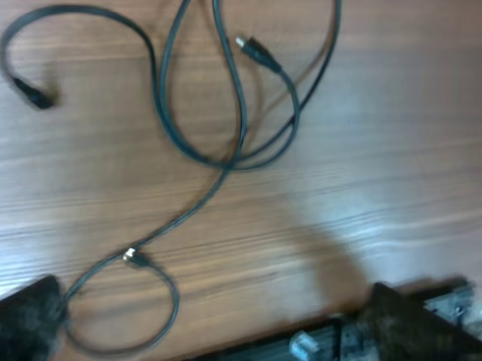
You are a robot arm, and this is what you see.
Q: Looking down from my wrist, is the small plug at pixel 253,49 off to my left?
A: no
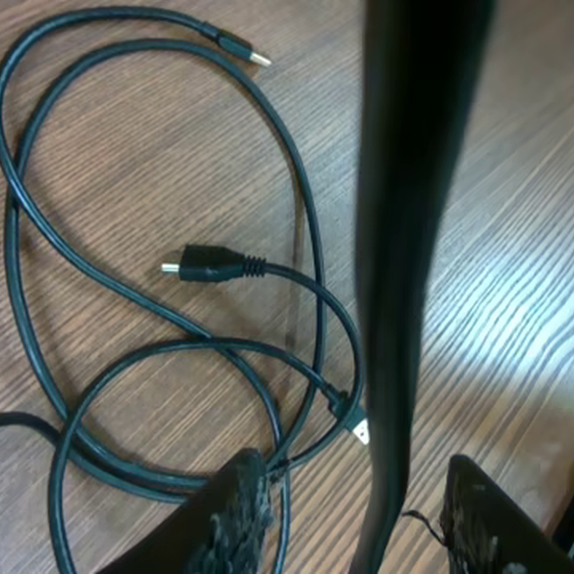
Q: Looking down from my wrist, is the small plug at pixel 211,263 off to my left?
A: yes
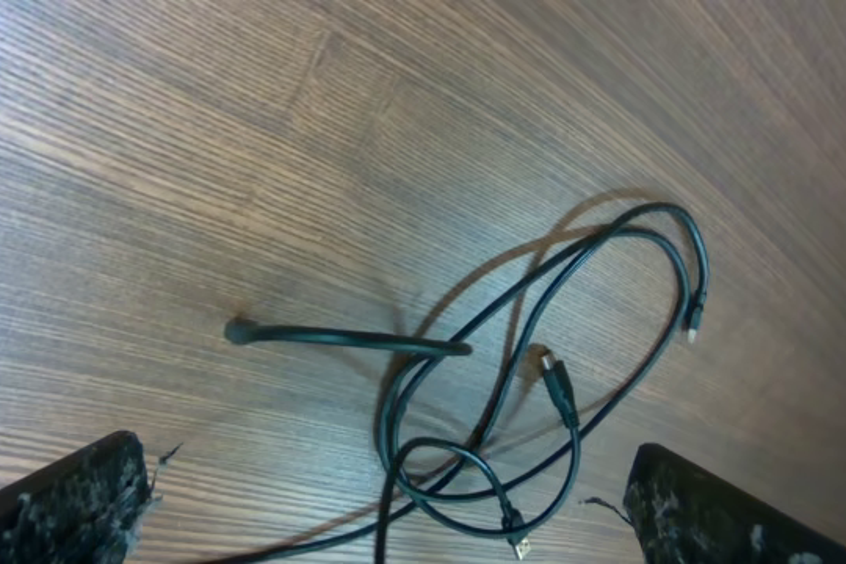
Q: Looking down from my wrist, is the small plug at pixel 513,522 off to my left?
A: no
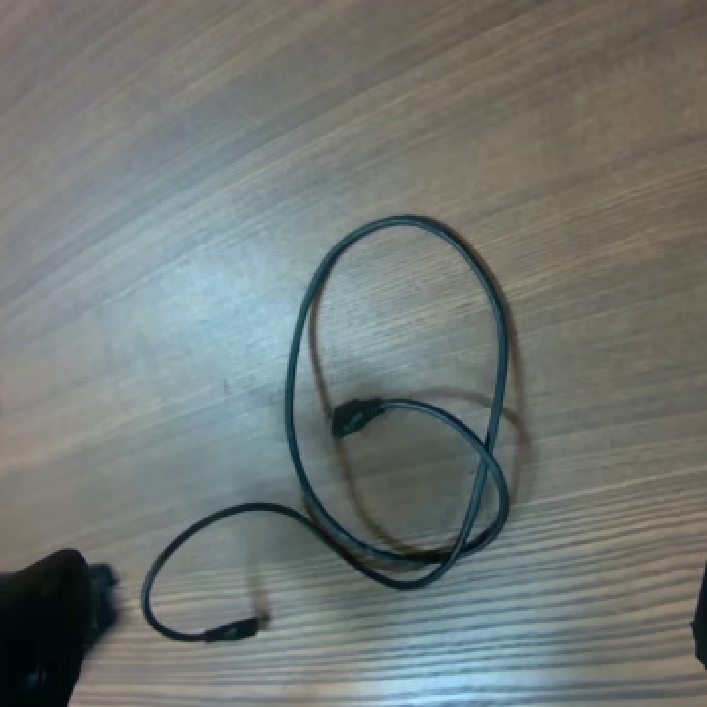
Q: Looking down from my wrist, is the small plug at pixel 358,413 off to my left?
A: yes
